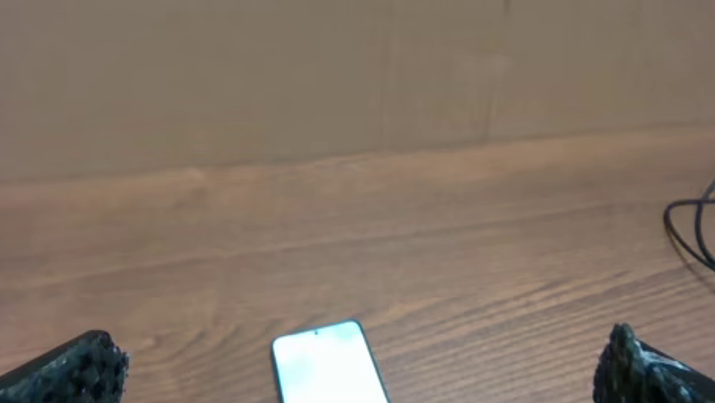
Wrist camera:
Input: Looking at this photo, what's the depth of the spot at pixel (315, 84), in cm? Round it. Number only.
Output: 60
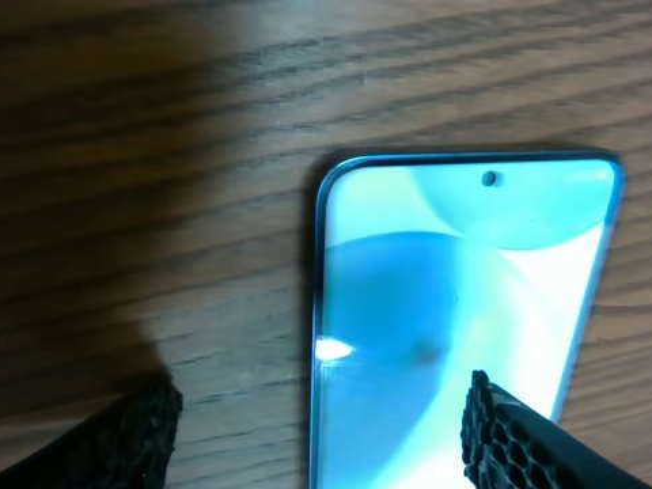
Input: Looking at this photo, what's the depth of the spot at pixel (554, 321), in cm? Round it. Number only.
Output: 12
